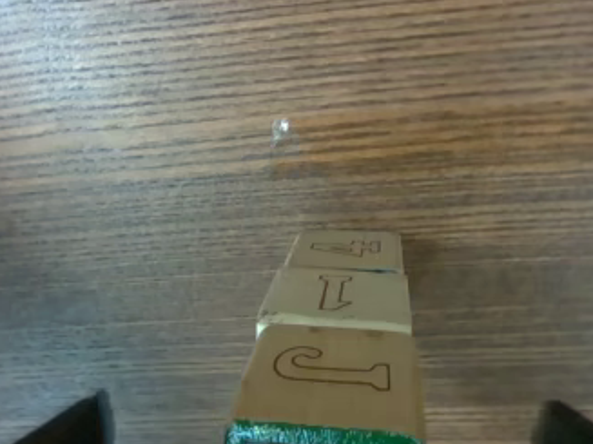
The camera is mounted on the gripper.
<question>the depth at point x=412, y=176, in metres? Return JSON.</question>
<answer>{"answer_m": 0.163}</answer>
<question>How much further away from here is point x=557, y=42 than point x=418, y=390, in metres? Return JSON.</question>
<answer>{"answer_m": 0.053}</answer>
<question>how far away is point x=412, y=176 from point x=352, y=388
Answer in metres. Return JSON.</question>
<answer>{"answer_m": 0.083}</answer>
